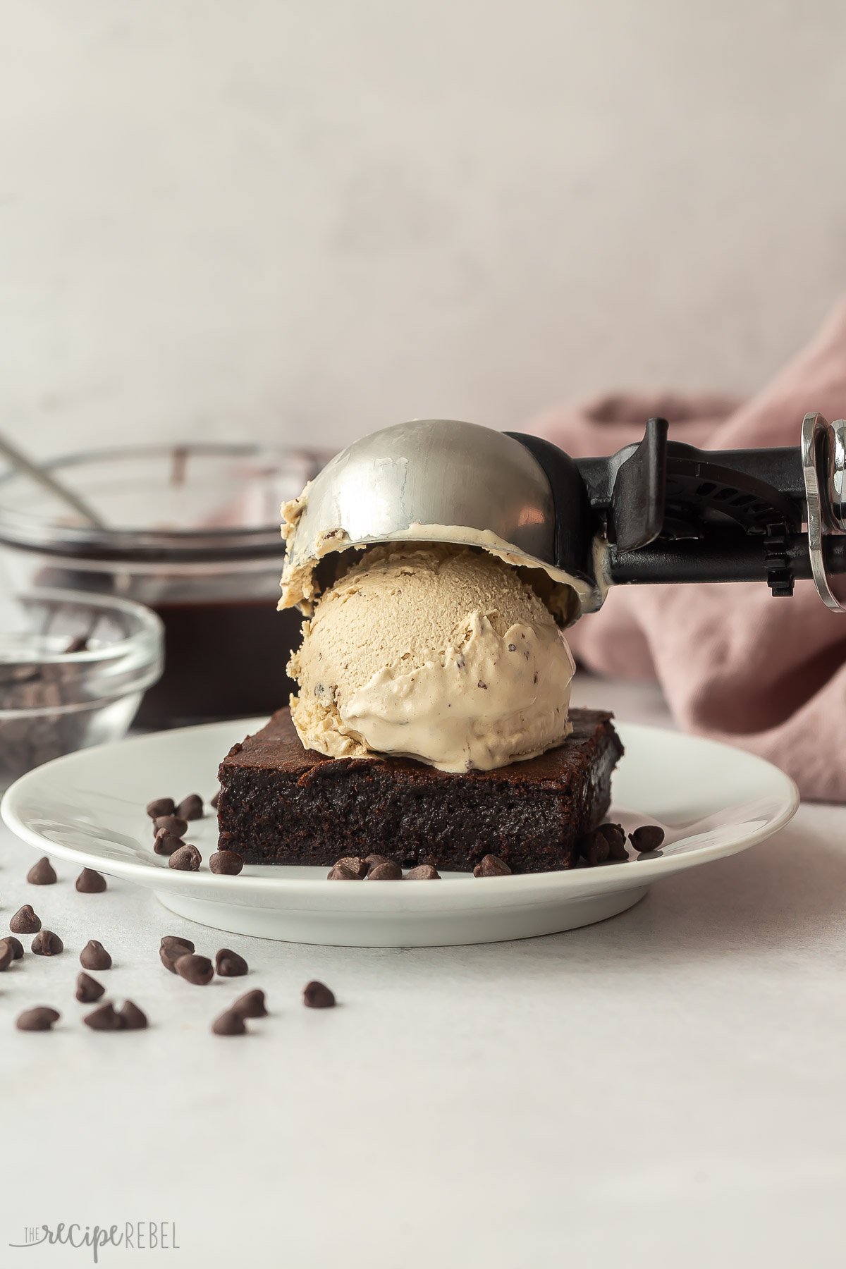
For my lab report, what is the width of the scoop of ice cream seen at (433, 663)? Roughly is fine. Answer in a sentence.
Side to side, the width of the scoop of ice cream seen at (433, 663) is about 5 centimeters.
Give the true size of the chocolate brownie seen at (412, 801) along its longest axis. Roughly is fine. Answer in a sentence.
Taking its longest dimension, the chocolate brownie seen at (412, 801) measures about 7 centimeters.
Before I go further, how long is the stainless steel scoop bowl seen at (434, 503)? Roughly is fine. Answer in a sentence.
Measured end to end, the stainless steel scoop bowl seen at (434, 503) is approximately 5 centimeters.
